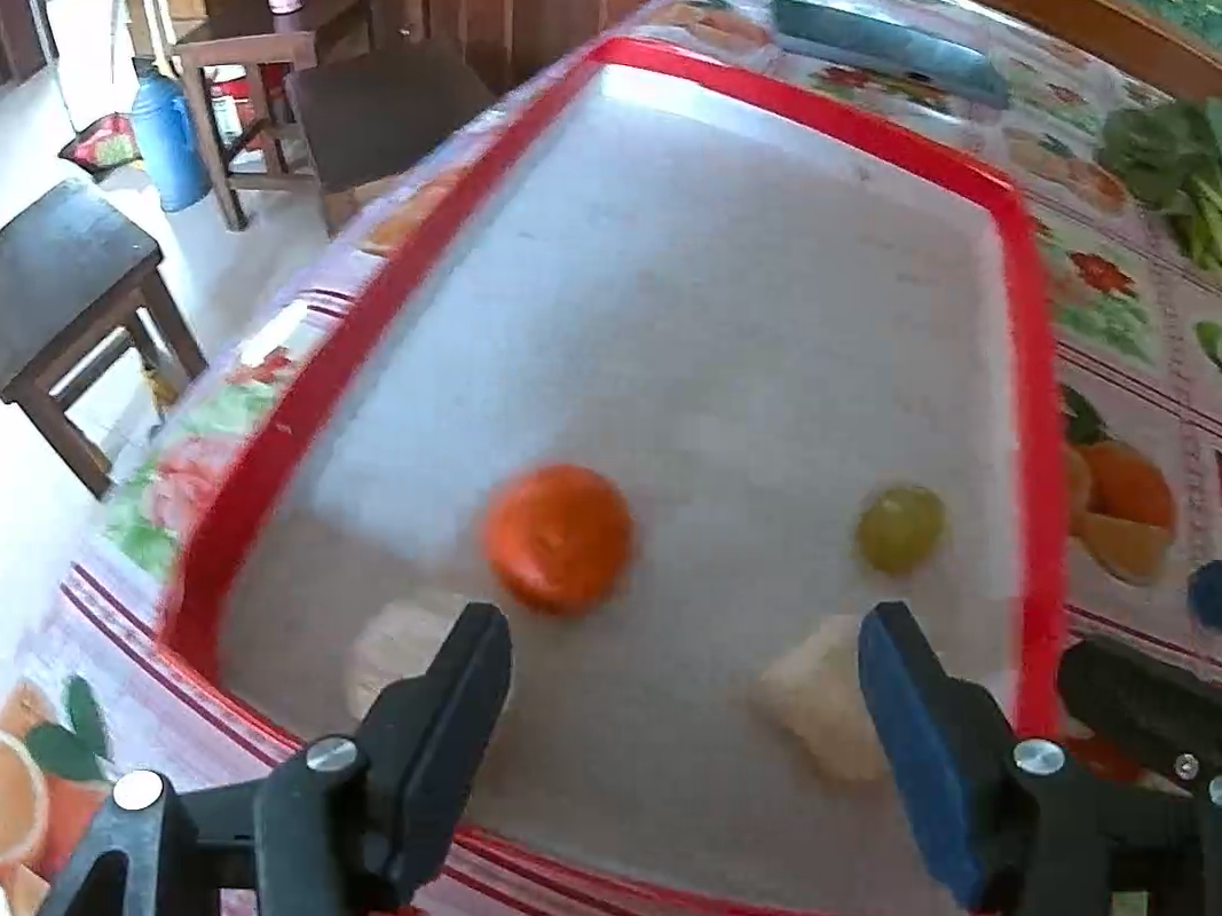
Give me the width of the orange @ (554, 530), please. Use m.
=> 0.033 m
Distance between the orange @ (554, 530) and the tray @ (701, 282) please
Use m.
=> 0.121 m
The tray and the orange @ (554, 530): which is further from the camera?
=> the tray
